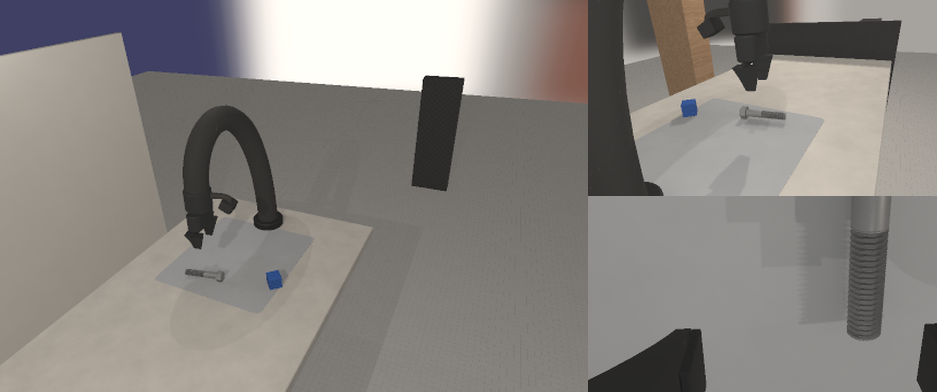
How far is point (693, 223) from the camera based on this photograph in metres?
0.193

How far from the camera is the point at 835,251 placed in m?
0.200

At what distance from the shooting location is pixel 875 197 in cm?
16.7

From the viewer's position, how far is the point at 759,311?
0.702ft

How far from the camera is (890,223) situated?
0.635 ft

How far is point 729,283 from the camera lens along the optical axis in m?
0.207

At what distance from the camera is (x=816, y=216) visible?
0.192 m
